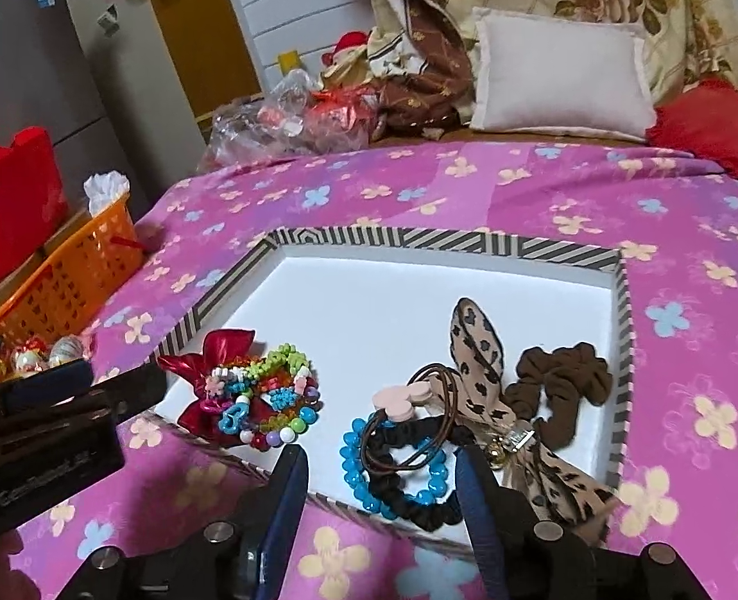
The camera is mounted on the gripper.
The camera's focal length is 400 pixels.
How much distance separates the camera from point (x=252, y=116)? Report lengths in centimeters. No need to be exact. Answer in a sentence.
Looking through the camera, point (x=252, y=116) is about 91 cm away.
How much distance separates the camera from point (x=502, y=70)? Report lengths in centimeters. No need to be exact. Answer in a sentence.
Looking through the camera, point (x=502, y=70) is about 75 cm away.
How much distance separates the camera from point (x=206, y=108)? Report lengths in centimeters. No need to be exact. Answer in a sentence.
Looking through the camera, point (x=206, y=108) is about 126 cm away.
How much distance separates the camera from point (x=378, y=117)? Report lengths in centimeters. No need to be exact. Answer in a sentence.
Looking through the camera, point (x=378, y=117) is about 85 cm away.
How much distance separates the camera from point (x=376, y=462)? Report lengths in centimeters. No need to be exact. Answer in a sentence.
Looking through the camera, point (x=376, y=462) is about 19 cm away.
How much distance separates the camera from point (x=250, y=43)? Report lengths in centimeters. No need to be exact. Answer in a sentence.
Looking through the camera, point (x=250, y=43) is about 106 cm away.
